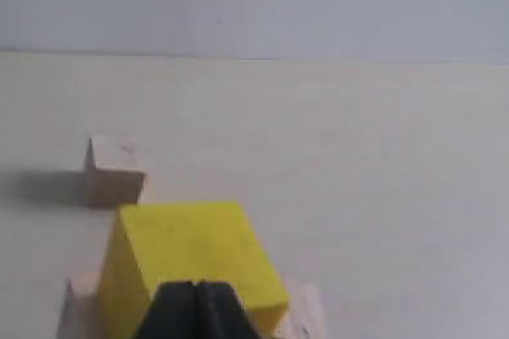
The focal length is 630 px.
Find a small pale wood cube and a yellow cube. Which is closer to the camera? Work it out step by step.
Small pale wood cube: pixel (115, 173), depth ≈ 45.3 cm
Yellow cube: pixel (163, 241), depth ≈ 26.9 cm
Depths: 26.9 < 45.3
Closer: yellow cube
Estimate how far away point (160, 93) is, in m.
0.620
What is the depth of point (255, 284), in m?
0.266
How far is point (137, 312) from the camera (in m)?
0.258
